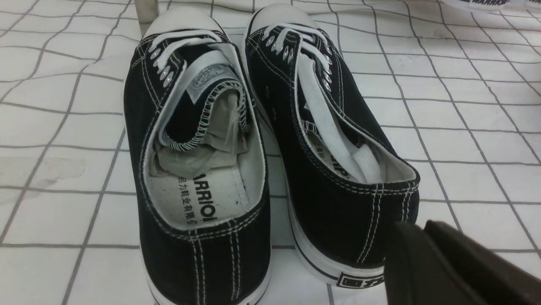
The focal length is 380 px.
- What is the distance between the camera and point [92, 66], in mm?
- Approximately 346 millimetres.
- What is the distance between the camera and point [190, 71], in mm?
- Approximately 219 millimetres.
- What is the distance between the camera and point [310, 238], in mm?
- Approximately 209 millimetres.
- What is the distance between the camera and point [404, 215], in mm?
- Approximately 175 millimetres.
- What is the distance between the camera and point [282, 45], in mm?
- Approximately 267 millimetres.
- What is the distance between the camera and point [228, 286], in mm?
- Approximately 164 millimetres.
